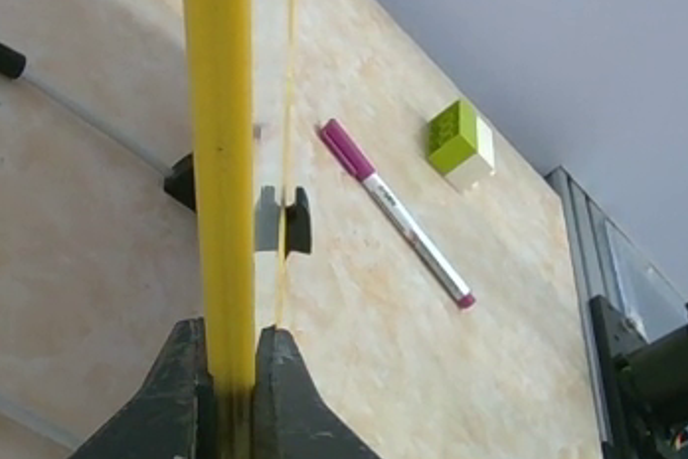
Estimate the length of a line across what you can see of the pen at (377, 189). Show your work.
Real span: about 14.0 cm
Edges: (326, 125), (469, 305)
Span in pixels = sqrt((469 - 326)^2 + (305 - 125)^2) = 230 px
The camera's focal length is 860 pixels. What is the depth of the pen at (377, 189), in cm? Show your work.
Depth = focal length * real span / span in pixels = 860 * 14.0 / 230 = 52.3 cm
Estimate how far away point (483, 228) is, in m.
0.634
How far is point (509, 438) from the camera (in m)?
0.473
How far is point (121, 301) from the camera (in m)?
0.317
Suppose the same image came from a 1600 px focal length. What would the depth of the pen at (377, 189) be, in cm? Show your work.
Depth = focal length * real span / span in pixels = 1600 * 14.0 / 230 = 97.4 cm
